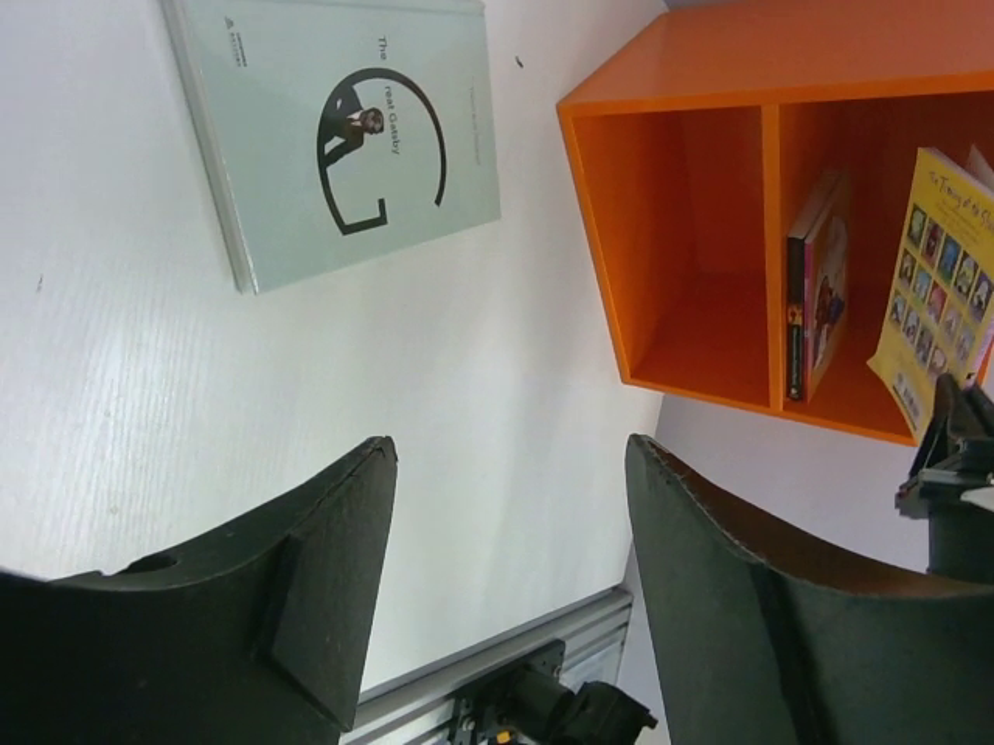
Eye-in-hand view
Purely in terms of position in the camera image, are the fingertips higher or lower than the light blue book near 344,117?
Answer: Lower
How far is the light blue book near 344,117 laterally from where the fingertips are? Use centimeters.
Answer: 9.6 centimeters to the left
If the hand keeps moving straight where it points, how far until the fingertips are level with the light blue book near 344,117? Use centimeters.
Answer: About 25.5 centimeters
